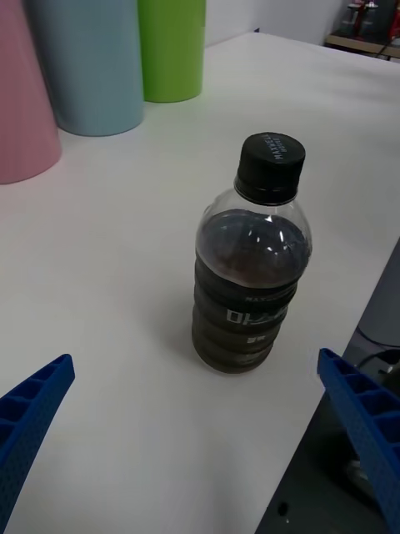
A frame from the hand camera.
the bottle located at (250,267) grip opening - 66 mm
